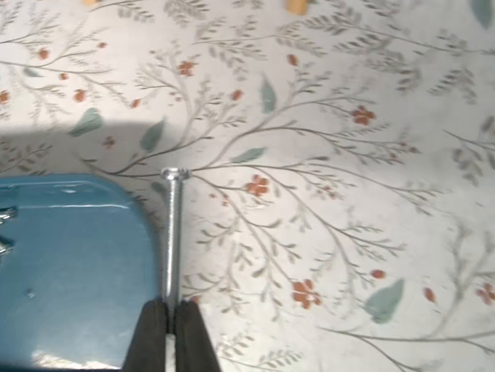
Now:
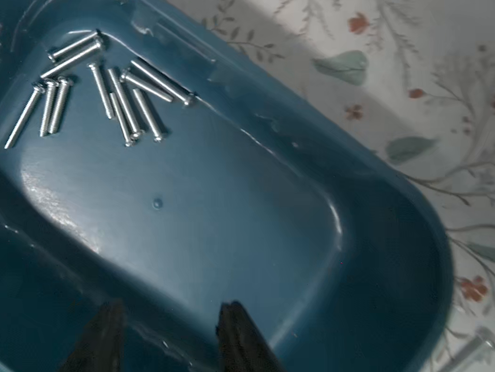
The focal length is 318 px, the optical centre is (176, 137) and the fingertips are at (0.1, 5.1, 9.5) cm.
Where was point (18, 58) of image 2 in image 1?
out of view
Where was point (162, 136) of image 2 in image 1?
[8, 247]
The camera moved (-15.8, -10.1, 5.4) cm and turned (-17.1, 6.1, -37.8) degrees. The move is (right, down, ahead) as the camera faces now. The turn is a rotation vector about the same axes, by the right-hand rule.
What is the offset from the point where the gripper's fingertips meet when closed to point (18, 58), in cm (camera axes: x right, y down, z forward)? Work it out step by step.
Same point in image 1: out of view, so can't triangulate
Depth by eye ~ 18.8 cm
Right of the camera ~ -9.3 cm
Down from the camera ~ -4.4 cm
From the fingertips = (right, down, depth) - fingertips = (-9.3, -4.4, 18.8) - (0.1, 5.1, 9.5) = (-9.4, -9.5, 9.3) cm
Is that point where the fingertips would close? no
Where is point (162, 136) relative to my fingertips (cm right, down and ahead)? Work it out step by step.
Same point in image 1: (8, 247)
Lens distortion: small
With the camera's turn undone = (8, 247) rotated by (17.1, -6.1, 37.8) degrees = (-39, 15)
Disparity in x = -39 - 162 = -201 px
Pixels from centre = -39 - 176 = -215 px
Depth = (focal length * move right - pixels from centre * move ahead) / disparity = (318 * (-15.8) - (-215) * 5.4) / (-201) = (-5024.4 - (-1161)) / (-201) = -3863.4 / (-201) = 19.2 cm
Right of the camera = (x - centre x) * depth / focal length = (162 - 176) * 19.2 / 318 = -0.8 cm
Down from the camera = (y - centre y) * depth / focal length = (136 - 137) * 19.2 / 318 = -0.1 cm
From the fingertips = (right, down, depth) - fingertips = (-0.8, -0.1, 19.2) - (0.1, 5.1, 9.5) = (-0.9, -5.2, 9.7) cm
Is that point where the fingertips would close? no
